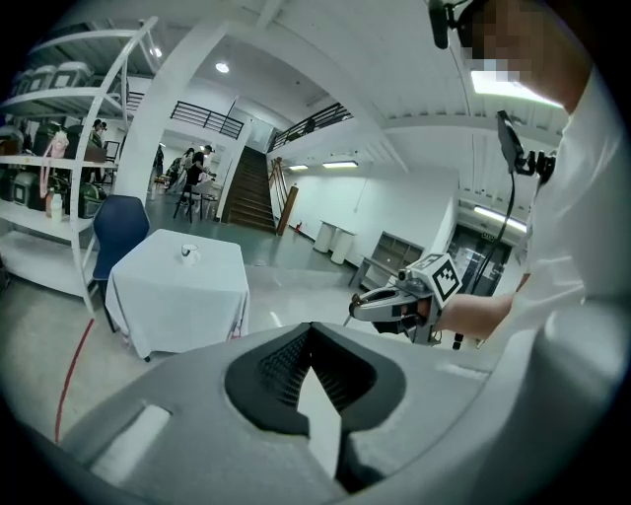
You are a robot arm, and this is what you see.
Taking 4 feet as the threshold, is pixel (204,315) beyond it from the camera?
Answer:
no
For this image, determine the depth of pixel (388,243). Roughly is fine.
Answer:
9 feet from the camera.
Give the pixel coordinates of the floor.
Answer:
(287,301)
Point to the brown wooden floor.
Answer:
This image doesn't seem to have a brown wooden floor in it.
